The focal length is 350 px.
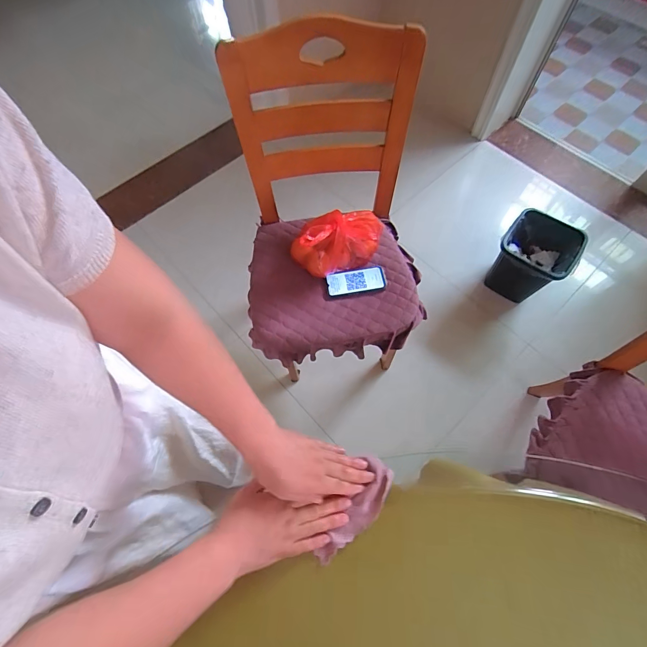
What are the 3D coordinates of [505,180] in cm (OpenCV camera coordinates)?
(85.8, -67.4, 165.5)

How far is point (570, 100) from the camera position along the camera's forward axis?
1800mm

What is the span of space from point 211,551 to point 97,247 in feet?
1.110

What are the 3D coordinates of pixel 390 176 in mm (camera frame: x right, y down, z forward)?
(187, -411, 976)

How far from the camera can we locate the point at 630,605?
1.420 feet

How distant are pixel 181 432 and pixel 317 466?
25.6 centimetres

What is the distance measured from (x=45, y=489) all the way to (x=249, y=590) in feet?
1.667

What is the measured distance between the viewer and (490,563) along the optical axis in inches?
20.00

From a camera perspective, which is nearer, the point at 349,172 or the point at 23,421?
the point at 23,421

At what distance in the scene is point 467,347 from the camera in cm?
148.7

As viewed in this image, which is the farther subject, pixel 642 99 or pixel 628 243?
pixel 642 99

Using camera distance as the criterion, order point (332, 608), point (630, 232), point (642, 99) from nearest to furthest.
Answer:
1. point (332, 608)
2. point (630, 232)
3. point (642, 99)

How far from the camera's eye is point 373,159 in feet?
3.097

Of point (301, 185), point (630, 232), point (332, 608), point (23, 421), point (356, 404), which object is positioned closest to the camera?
point (23, 421)

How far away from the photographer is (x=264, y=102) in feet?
2.681

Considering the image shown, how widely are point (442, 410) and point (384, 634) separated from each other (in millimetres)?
848

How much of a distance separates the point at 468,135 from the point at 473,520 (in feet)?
5.909

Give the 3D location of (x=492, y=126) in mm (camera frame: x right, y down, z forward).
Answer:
(838, -975, 1735)

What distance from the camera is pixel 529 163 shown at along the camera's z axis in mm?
1699

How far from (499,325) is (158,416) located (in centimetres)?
133.6

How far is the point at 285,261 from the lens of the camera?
100.2 centimetres

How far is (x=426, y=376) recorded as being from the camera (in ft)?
4.307

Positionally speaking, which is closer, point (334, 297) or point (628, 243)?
point (334, 297)
